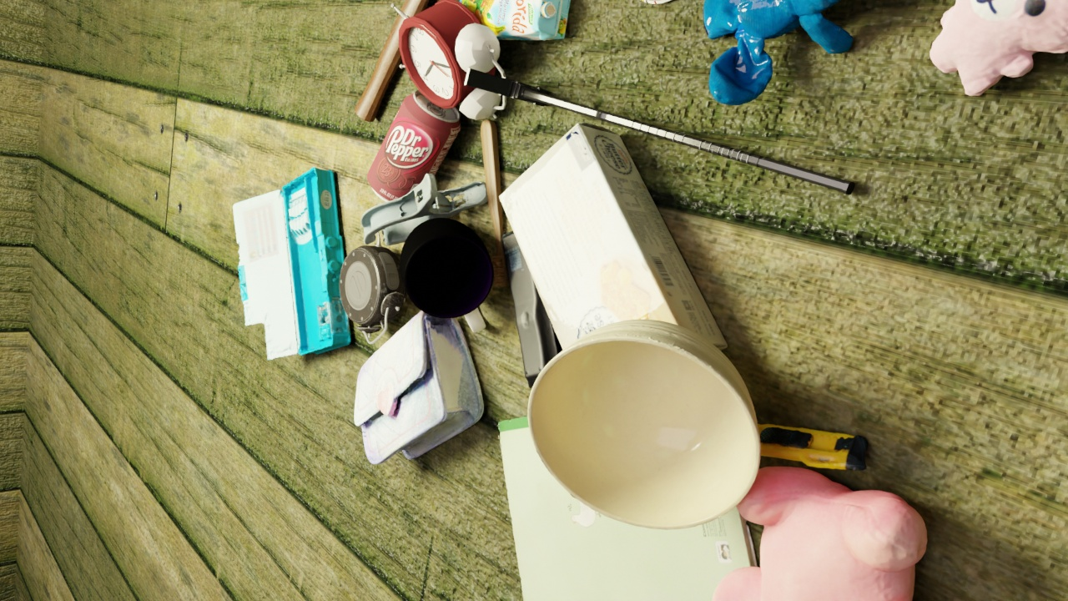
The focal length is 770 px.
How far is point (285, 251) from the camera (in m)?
0.972
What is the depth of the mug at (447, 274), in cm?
74.9
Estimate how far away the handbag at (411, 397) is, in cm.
80.9
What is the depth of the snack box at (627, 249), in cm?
61.5
